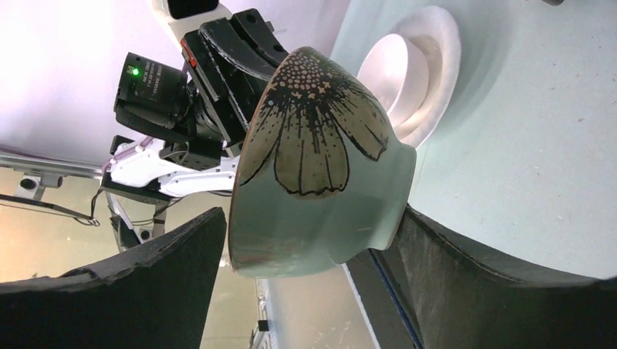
- Depth of the round white plate located at [447, 58] from the viewer?
[A] 310 millimetres [B] 167 millimetres [C] 90 millimetres [D] 576 millimetres
- A
- What's the spatial distance between the round white plate located at [447, 58] and the point at [527, 247]?
[A] 188 millimetres [B] 668 millimetres [C] 355 millimetres
- A
- Given the point at [205, 307] and the point at [527, 247], return the one closer to the camera.
[A] the point at [527, 247] [B] the point at [205, 307]
- B
